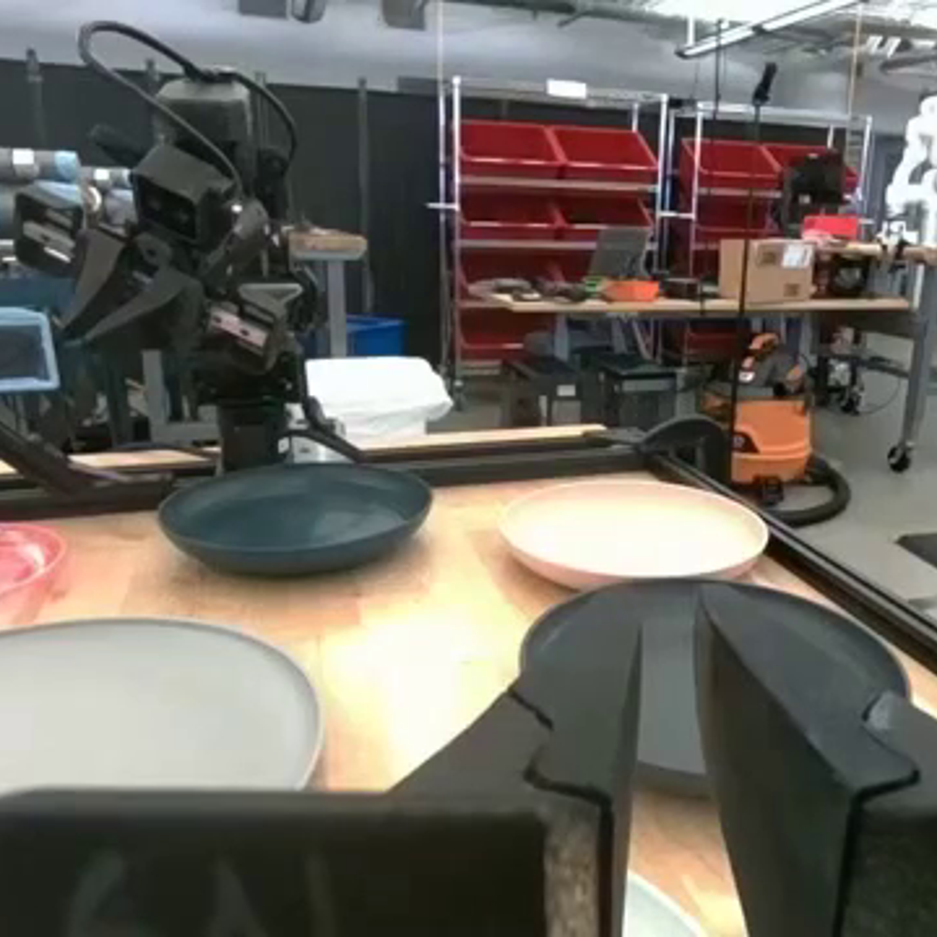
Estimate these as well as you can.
[request] What three-part shift, in the hand's frame, reaches the grey plate at (x=92, y=704)? Reply in plain English.
[reply] My fingers reach the grey plate at (x=92, y=704) once I move 244 mm left, 189 mm down and 240 mm forward.
